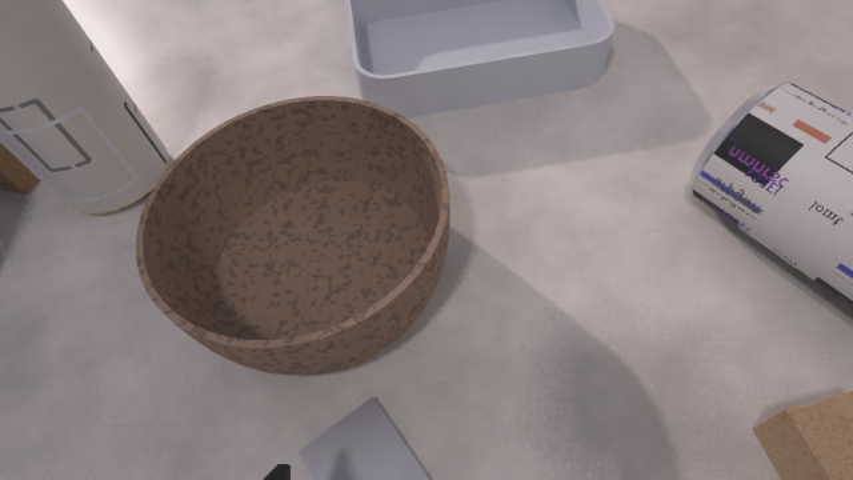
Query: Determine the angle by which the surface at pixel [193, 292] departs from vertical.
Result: 15°
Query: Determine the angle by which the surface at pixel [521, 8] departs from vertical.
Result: 90°
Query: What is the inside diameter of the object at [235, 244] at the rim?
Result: 0.11 m
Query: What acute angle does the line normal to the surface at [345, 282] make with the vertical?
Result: 0°
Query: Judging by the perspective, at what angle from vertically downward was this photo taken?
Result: 35°
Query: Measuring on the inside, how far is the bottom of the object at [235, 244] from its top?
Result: 0.04 m
